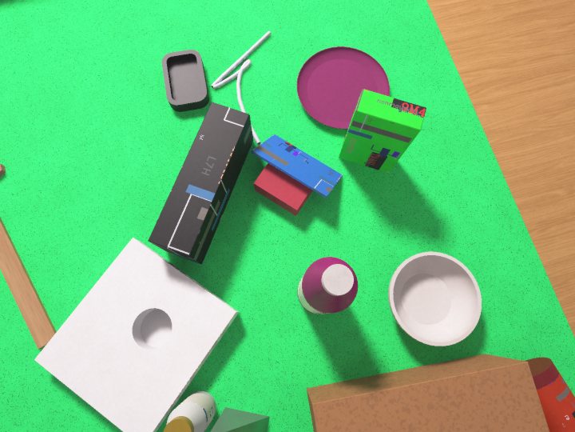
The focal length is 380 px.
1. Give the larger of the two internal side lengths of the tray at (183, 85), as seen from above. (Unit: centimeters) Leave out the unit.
8
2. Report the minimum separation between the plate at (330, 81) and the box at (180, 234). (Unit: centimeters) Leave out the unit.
10
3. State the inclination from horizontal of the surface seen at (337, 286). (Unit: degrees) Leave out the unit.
0
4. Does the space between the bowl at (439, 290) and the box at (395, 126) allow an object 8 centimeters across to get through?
Yes
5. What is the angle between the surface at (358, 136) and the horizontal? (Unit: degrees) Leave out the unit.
90
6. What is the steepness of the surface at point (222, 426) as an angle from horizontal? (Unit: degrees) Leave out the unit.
90
